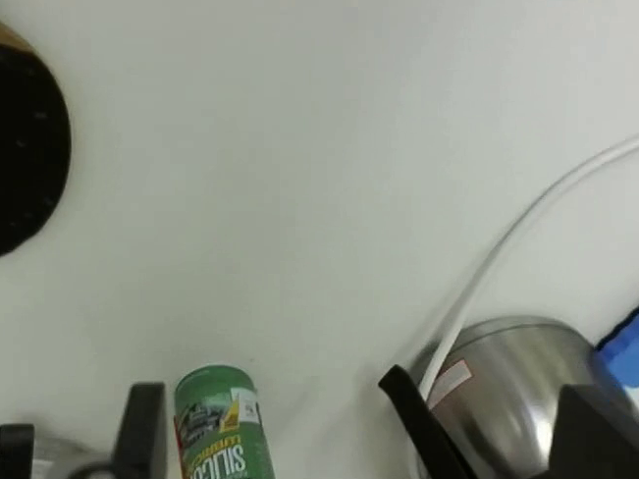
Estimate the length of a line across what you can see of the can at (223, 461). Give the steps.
Physical span ≈ 6.2 cm
Edges: (182, 471), (268, 451)
Span in pixels = √((268 - 182)² + (471 - 451)²) = 88 px
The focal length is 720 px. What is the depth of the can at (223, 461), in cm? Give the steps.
Distance from the camera = focal length × physical span / span in pixels = 720 × 6.2 / 88 = 50.7 cm
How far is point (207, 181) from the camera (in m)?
0.451
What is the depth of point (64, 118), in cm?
39.4
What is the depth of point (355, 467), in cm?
67.4
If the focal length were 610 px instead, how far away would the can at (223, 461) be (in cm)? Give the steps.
Distance from the camera = focal length × physical span / span in pixels = 610 × 6.2 / 88 = 43.0 cm
